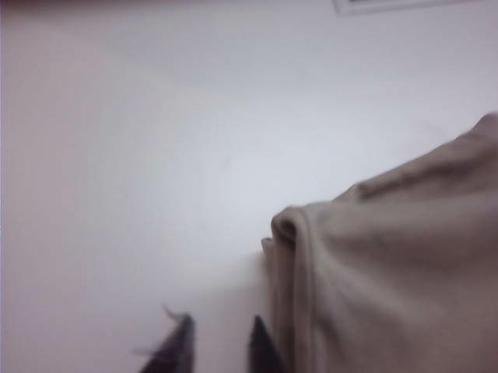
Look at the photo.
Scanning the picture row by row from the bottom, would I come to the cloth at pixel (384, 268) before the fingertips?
Nope
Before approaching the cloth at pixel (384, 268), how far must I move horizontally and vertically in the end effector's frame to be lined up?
Right by 78 millimetres and down by 52 millimetres
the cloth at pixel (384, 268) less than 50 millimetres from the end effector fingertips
Nope
